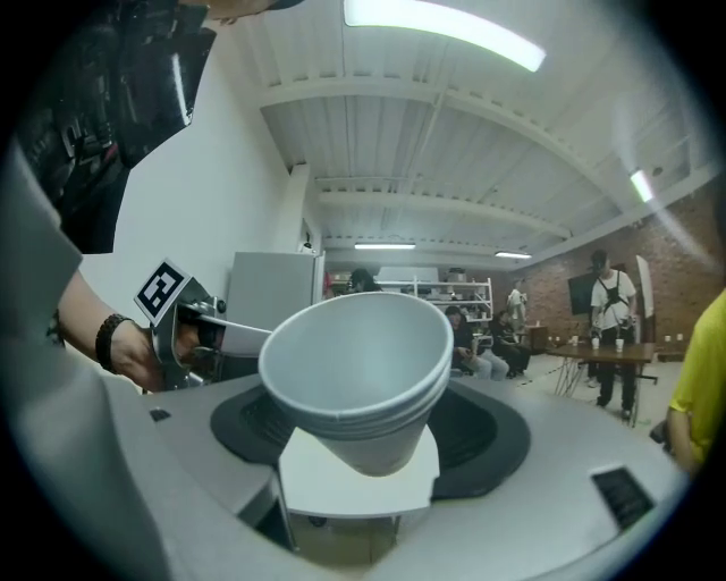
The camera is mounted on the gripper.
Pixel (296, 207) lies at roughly 1651 millimetres from the camera.
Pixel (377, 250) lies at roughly 4169 millimetres from the camera.
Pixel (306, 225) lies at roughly 1862 millimetres from the camera.
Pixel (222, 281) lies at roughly 915 millimetres from the camera.
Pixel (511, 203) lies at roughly 2153 millimetres from the camera.
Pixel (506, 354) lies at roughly 2360 millimetres from the camera.
